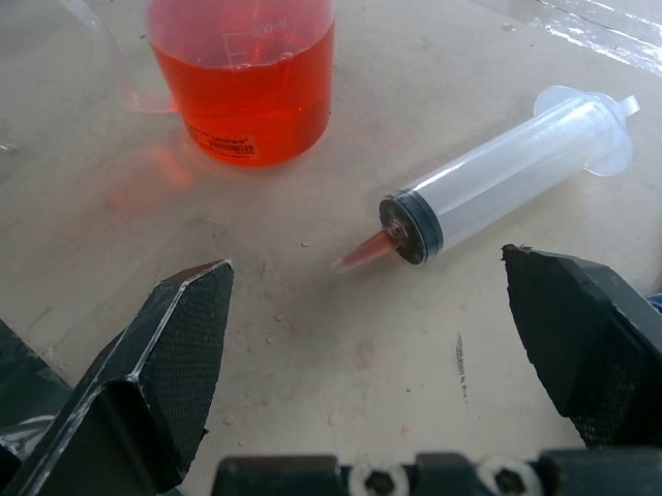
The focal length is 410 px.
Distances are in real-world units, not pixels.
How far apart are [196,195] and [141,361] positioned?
16.6 centimetres

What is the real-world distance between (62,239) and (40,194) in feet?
0.110

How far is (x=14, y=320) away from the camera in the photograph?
18.1 centimetres

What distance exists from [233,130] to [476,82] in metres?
0.161

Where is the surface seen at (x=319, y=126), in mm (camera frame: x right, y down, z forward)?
(-6, -69, 224)

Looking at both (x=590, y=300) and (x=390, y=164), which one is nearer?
(x=590, y=300)

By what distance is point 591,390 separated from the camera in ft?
0.224

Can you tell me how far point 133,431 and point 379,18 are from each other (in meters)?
0.307

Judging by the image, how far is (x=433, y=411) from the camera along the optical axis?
16.7cm

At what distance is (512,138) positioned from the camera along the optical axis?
20.1cm

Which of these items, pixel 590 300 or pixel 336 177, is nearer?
pixel 590 300

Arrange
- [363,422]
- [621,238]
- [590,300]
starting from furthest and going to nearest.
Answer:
[621,238] > [363,422] > [590,300]

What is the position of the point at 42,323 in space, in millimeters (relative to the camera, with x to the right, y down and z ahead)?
(-131, 33, 181)

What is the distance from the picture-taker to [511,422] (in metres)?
0.166

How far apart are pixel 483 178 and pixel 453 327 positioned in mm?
71

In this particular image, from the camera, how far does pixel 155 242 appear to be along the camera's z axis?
201 mm

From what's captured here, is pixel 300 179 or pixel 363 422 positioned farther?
pixel 300 179

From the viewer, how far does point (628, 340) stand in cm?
6.1

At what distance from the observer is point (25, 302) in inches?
7.29

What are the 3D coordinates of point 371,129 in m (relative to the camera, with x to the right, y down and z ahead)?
(0.025, -0.071, 0.238)

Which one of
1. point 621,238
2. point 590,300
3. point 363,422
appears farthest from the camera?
point 621,238

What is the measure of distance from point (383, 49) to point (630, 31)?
0.182 meters

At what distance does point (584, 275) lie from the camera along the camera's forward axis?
7.3 cm
